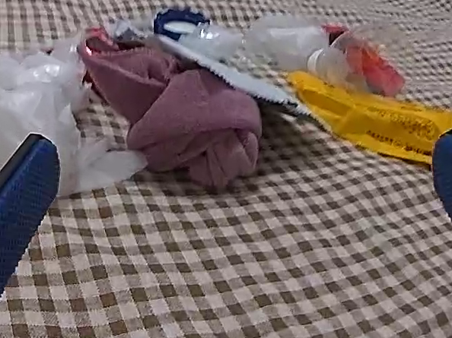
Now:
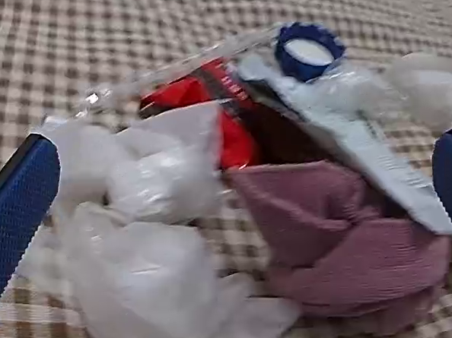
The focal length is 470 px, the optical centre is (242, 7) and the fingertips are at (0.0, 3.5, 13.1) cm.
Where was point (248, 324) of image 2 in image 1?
[107, 168]
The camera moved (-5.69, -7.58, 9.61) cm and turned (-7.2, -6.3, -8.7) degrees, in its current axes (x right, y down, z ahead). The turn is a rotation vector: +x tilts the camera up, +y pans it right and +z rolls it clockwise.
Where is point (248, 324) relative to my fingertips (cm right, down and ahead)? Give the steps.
Same point in image 1: (107, 168)
Lens distortion: too large to triangulate
Depth by eye ≈ 15.5 cm
Right of the camera ≈ 0.2 cm
Down from the camera ≈ 12.6 cm
Offset = (right, down, depth) - fingertips = (0.2, 12.6, 15.5) - (0.0, 3.5, 13.1) = (0.2, 9.1, 2.4) cm
If I closed now, would that point be between the fingertips? no
